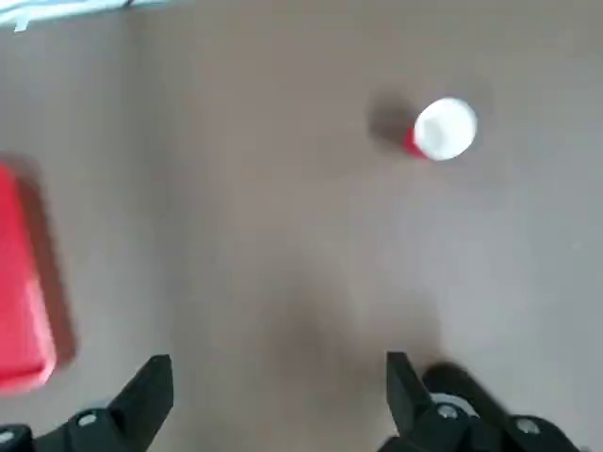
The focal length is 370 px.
From this vantage point, how far off is pixel (21, 265)? 22.9 inches
What is the range offset of pixel (62, 38) behind pixel (130, 415)? 18.6 inches
Need depth of pixel (199, 159) from the camera. 23.0 inches
distance camera pixel (278, 335) 23.2 inches
Need depth of pixel (47, 327) from the camera. 23.0 inches
Distance, pixel (248, 380) to pixel (47, 327)? 13.2 inches
Can you estimate how far pixel (130, 415) is from pixel (199, 159)? 20.3 inches
Depth to pixel (248, 380), please. 23.3 inches
